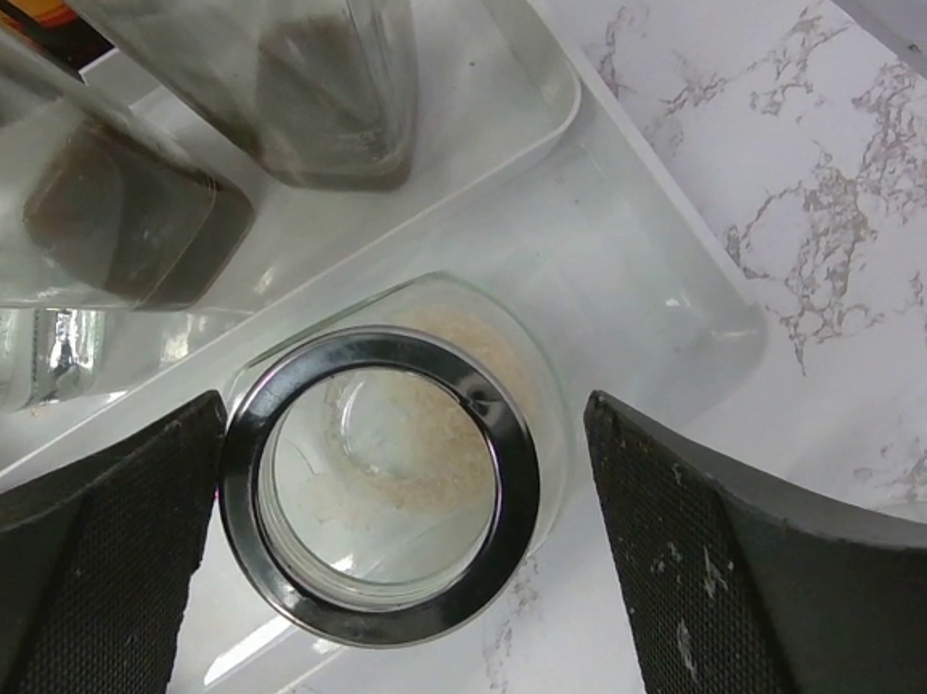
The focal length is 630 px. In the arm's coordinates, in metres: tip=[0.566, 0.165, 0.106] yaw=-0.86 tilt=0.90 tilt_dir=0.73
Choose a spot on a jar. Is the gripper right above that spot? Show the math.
Jar: at (400, 450)
Going straight down, the gripper lands at: (407, 383)
Offset right in the picture ~ -0.002 m
Offset up in the picture ~ -0.026 m
Picture right, in the arm's axes = (cos(yaw), sin(yaw)) = (cos(-0.86), sin(-0.86)) = (0.652, -0.758)
Picture up, in the arm's axes = (-sin(yaw), cos(yaw)) = (0.758, 0.652)
Move = offset right * picture right + offset up * picture up = -0.002 * (0.652, -0.758) + (-0.026) * (0.758, 0.652) = (-0.021, -0.015) m
New position = tip + move = (0.566, 0.165) + (-0.021, -0.015) = (0.545, 0.150) m
Length of the move = sqrt((-0.021)**2 + (-0.015)**2) = 0.026 m
Lined up (within 0.02 m)? 0.026 >= 0.02, so no
